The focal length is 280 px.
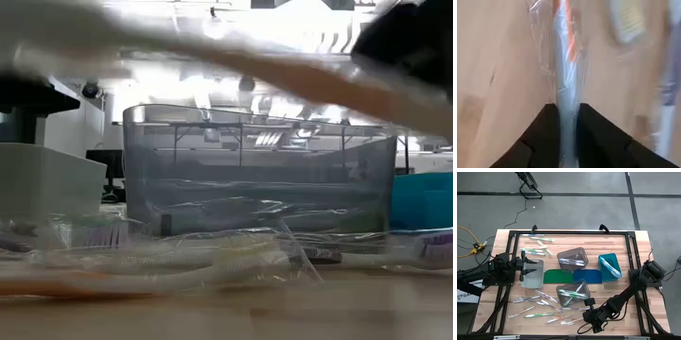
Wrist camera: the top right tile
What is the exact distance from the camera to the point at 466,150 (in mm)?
161

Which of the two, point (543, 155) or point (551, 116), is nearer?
point (543, 155)

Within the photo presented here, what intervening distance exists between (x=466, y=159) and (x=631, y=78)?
110mm

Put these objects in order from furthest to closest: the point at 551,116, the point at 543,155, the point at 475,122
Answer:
the point at 475,122, the point at 551,116, the point at 543,155

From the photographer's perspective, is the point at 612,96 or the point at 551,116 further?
the point at 612,96

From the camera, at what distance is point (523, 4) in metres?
0.184

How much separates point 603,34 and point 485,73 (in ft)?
0.261

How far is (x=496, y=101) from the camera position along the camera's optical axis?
169 millimetres

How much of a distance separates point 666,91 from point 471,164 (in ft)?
0.406

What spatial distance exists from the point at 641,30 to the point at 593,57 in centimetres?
3.7

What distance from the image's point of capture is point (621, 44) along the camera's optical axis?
0.597 feet

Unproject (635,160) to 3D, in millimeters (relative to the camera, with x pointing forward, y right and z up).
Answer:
(66, 15, -17)

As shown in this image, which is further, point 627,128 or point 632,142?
point 627,128

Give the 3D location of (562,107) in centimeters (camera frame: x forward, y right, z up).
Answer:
(10.1, -0.2, -0.8)

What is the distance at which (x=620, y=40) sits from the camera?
0.183 metres

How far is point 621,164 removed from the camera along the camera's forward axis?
0.064 metres

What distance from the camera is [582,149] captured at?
3.46 inches

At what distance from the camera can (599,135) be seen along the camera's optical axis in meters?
0.079

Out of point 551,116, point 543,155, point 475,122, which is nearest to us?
point 543,155

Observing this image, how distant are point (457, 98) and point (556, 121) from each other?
102 mm

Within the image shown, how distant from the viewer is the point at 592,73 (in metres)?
0.177

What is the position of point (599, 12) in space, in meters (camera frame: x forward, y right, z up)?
(0.186, 0.020, 0.047)

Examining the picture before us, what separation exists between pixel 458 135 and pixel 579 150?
100mm
